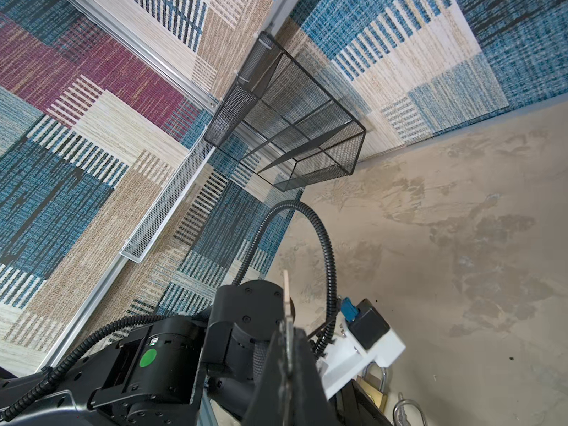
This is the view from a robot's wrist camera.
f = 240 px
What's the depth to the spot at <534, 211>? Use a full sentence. From where the picture was taken, the spot at <534, 211> is about 29.9cm away.
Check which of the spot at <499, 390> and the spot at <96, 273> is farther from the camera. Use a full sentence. Between the spot at <499, 390> and the spot at <96, 273>, the object deeper in the scene is the spot at <96, 273>.
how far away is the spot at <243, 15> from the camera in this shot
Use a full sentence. From where the picture was taken, the spot at <243, 15> is about 49.4cm away.
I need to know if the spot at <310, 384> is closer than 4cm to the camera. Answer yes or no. no
